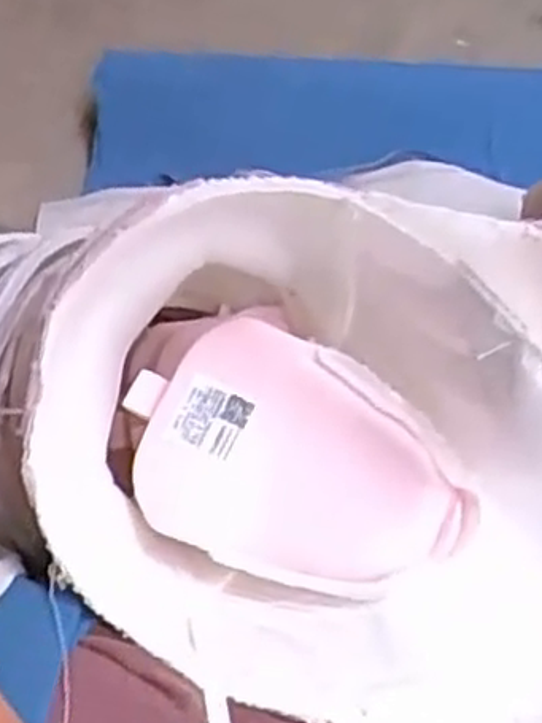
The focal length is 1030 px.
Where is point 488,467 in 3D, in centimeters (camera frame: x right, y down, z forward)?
(6.9, 3.3, 32.7)

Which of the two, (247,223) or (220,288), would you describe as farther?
(220,288)

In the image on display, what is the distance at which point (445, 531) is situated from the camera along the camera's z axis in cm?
33.0

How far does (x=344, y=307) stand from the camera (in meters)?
0.363

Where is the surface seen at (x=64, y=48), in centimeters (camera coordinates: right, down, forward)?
(-21.1, -31.9, 103.7)

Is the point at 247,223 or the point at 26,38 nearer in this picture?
the point at 247,223

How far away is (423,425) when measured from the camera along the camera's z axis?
1.101 ft

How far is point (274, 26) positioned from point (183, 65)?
36.0 cm

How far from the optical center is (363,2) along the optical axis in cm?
119.4

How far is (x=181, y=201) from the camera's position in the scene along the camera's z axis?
0.312 meters

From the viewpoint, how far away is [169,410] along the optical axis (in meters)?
0.354

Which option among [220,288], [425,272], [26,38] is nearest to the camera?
[425,272]

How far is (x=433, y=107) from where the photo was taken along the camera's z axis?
0.953 metres

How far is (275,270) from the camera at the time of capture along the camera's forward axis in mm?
358

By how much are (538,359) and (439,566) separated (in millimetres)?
75

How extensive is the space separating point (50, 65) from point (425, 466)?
0.818m

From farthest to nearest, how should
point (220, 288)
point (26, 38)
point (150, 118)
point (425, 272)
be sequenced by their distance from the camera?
1. point (26, 38)
2. point (150, 118)
3. point (220, 288)
4. point (425, 272)

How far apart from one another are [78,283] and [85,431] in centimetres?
6.5

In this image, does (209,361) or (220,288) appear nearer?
(209,361)

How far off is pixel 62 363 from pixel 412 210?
0.398 feet

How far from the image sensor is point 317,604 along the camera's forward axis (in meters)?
0.337

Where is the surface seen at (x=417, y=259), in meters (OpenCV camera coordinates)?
(0.045, -0.031, 0.317)

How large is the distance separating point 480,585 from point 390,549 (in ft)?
0.098
